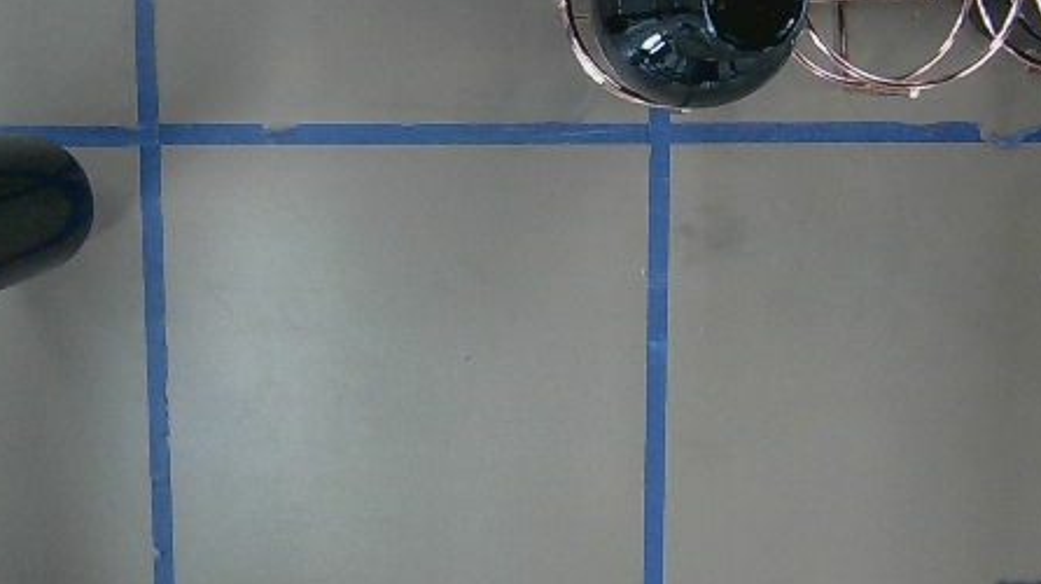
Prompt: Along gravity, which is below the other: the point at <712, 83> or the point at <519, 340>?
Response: The point at <519, 340>

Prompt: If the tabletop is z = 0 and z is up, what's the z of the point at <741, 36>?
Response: 25.3cm

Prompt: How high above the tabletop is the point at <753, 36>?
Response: 25.3cm

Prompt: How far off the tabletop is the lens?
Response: 51.6cm

